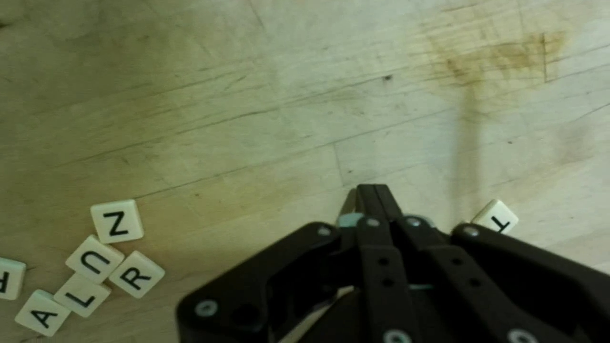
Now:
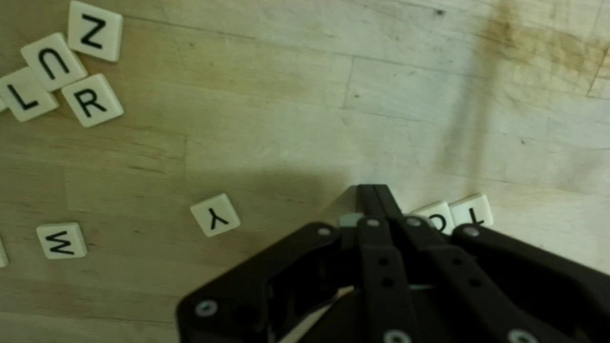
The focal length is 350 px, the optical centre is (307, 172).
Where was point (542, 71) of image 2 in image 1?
[497, 80]
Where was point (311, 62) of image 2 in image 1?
[300, 163]
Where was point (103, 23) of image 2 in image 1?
[122, 212]
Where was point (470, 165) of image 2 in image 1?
[473, 181]
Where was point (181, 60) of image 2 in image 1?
[195, 210]
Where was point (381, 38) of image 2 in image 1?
[349, 119]
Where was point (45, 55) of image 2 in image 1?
[87, 257]
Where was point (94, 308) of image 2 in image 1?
out of view
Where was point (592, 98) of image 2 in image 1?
[552, 81]
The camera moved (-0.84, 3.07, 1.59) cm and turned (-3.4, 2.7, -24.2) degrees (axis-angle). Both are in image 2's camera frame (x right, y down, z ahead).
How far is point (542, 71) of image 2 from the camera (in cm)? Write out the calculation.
In image 1: (497, 80)
Lens distortion: small
Without the rotation = (497, 80) rotated by (3.4, -2.7, 24.2) degrees = (503, 143)
Disparity in y = 143 - 71 = 72 px
Pixels from centre = 143 - 172 = -29 px
Depth = (focal length · move down - pixels from centre · move ahead) / disparity = (350 · 3.07 - (-29) · 1.59) / 72 = (1074.5 - (-46.11)) / 72 = 1120.61 / 72 = 15.6 cm
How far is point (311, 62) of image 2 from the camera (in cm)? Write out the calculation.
In image 1: (300, 163)
Lens distortion: small
Without the rotation = (300, 163) rotated by (3.4, -2.7, 24.2) degrees = (293, 137)
Disparity in y = 137 - 62 = 75 px
Pixels from centre = 137 - 172 = -35 px
Depth = (focal length · move down - pixels from centre · move ahead) / disparity = (350 · 3.07 - (-35) · 1.59) / 75 = (1074.5 - (-55.65)) / 75 = 1130.15 / 75 = 15.1 cm
